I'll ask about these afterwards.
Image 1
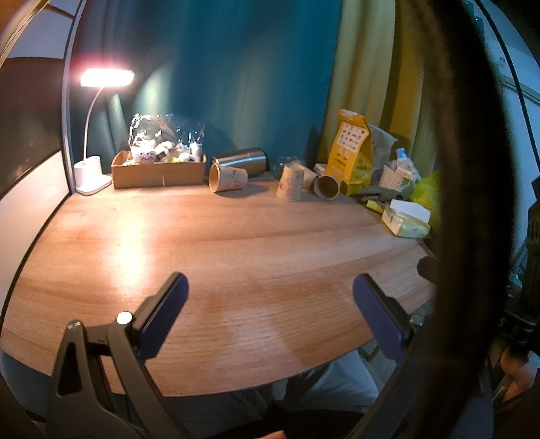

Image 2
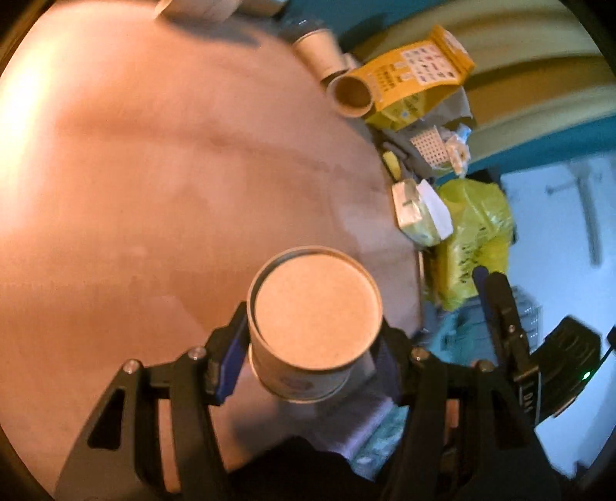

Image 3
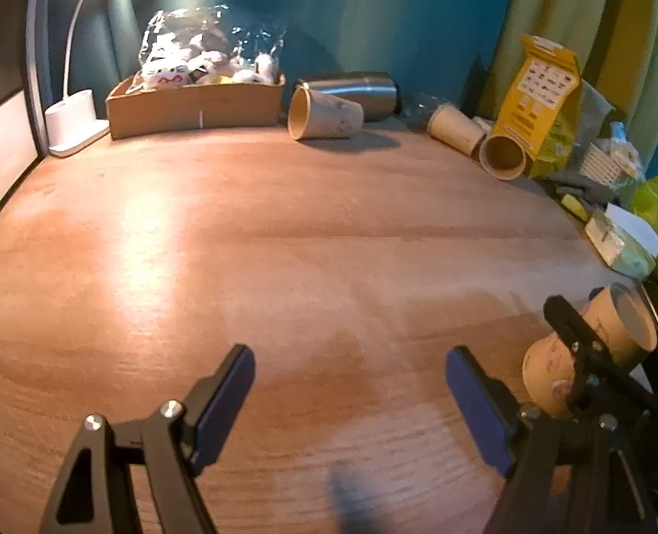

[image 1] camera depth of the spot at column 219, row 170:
47.7 cm
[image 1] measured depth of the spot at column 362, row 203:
61.2 cm
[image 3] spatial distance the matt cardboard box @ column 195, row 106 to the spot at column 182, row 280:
27.9 cm
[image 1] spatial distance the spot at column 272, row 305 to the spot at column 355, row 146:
52.9 cm
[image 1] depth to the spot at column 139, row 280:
24.7 cm
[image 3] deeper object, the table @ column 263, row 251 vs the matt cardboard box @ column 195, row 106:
the matt cardboard box
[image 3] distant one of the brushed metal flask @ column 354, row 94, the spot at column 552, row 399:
the brushed metal flask @ column 354, row 94
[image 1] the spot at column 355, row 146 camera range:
57.3 cm
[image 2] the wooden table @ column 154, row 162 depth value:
13.0 cm
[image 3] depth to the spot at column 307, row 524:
10.2 cm
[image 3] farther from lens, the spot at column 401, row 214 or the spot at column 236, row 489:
the spot at column 401, row 214
